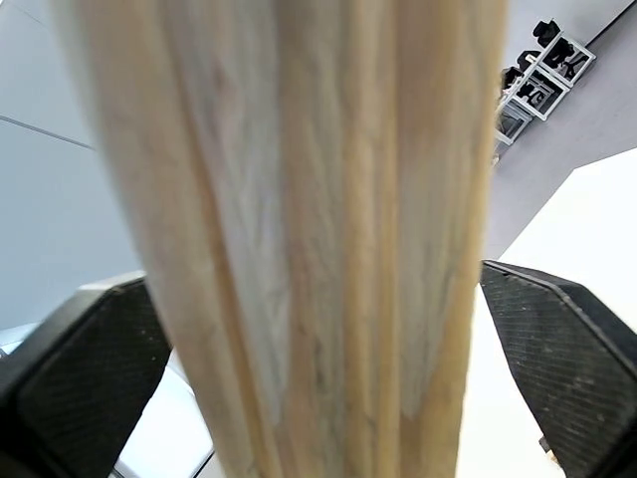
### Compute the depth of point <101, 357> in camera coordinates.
2.5 in

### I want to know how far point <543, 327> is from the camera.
2.6 in

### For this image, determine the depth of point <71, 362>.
2.4 in

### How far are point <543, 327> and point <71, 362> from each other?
3.9 in

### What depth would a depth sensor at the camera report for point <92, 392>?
2.5 in

